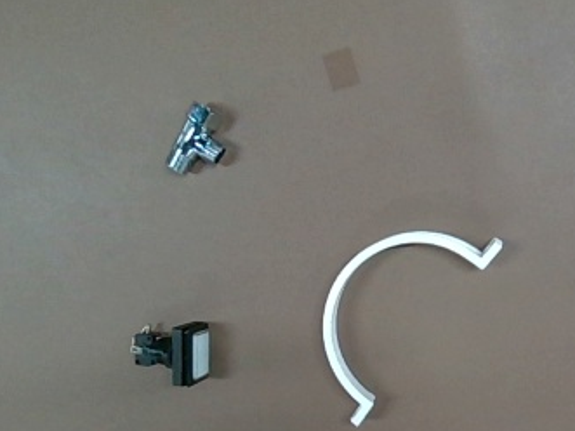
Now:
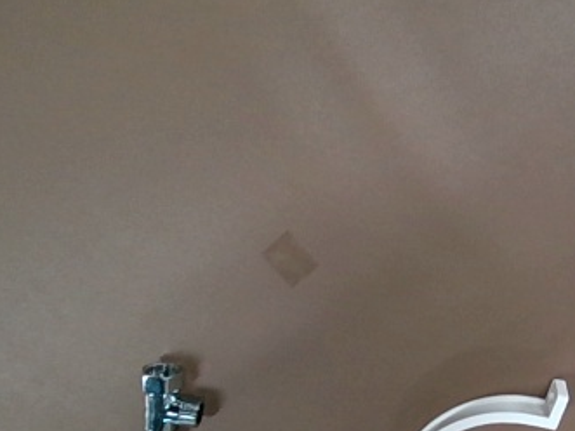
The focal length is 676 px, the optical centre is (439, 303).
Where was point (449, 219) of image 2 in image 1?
[466, 87]
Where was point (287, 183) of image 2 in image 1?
[364, 12]
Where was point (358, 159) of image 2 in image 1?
[422, 17]
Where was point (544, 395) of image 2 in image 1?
[482, 247]
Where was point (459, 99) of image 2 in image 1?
[508, 6]
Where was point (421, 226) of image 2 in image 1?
[445, 84]
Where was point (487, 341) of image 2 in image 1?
[457, 190]
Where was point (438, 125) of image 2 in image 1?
[486, 18]
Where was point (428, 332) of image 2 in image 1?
[417, 165]
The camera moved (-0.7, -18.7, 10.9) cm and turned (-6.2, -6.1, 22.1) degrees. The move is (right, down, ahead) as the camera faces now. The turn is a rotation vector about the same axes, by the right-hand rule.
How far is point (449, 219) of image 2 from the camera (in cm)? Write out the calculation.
In image 1: (466, 87)
Lens distortion: small
Corrected for the turn = (466, 87) rotated by (6.2, 6.1, -22.1) degrees = (438, -4)
Parallax in y = -4 - 219 = -223 px
Pixels from centre = -4 - 303 = -307 px
Depth = (focal length × move down - pixels from centre × move ahead) / parallax = (676 × (-18.7) - (-307) × 10.9) / (-223) = (-12641.2 - (-3346.3)) / (-223) = -9294.9 / (-223) = 41.7 cm
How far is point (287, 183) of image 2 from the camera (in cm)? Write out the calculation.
In image 1: (364, 12)
Lens distortion: small
Corrected for the turn = (364, 12) rotated by (6.2, 6.1, -22.1) degrees = (311, -34)
Parallax in y = -34 - 183 = -217 px
Pixels from centre = -34 - 303 = -337 px
Depth = (focal length × move down - pixels from centre × move ahead) / parallax = (676 × (-18.7) - (-337) × 10.9) / (-217) = (-12641.2 - (-3673.3)) / (-217) = -8967.9 / (-217) = 41.3 cm
